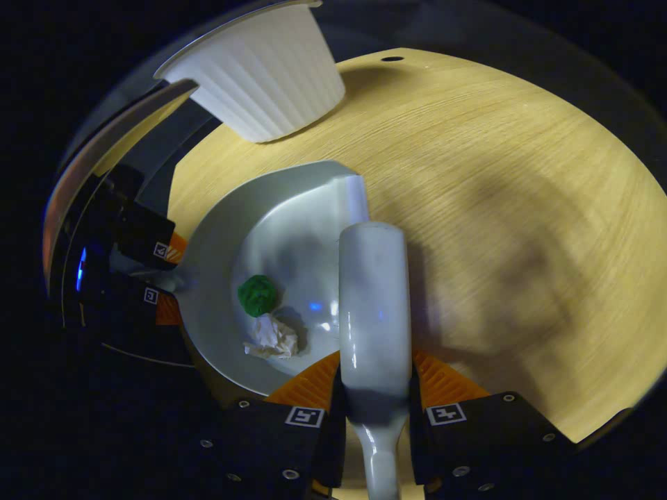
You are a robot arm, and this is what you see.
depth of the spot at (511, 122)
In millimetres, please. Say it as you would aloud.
One hundred twenty-nine millimetres
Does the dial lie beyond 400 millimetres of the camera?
Dial not found
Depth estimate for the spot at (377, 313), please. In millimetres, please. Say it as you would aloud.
One hundred millimetres
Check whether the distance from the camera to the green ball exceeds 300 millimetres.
No
